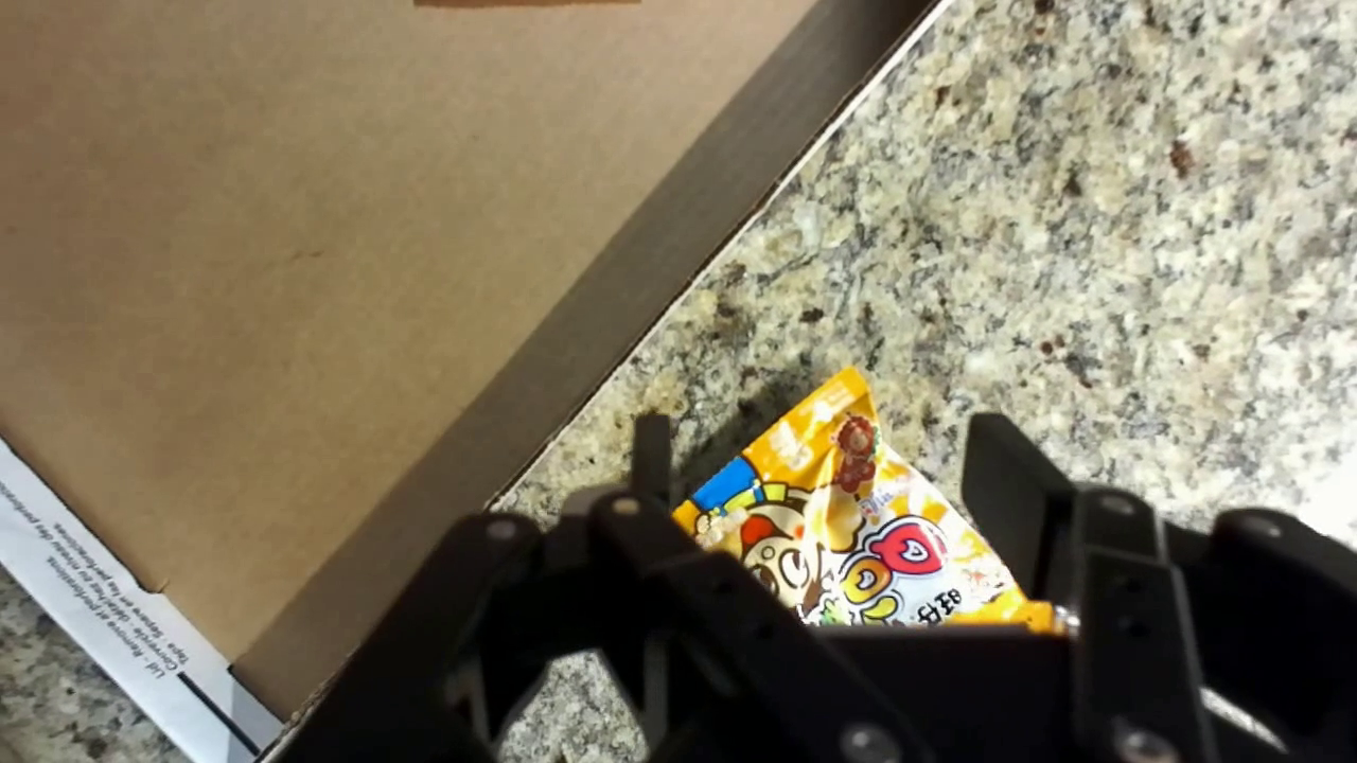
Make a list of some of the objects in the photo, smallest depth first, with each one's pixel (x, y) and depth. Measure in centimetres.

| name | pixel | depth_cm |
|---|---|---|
| yellow snack packet | [829, 518] | 26.9 |
| brown cardboard box | [291, 293] | 30.8 |

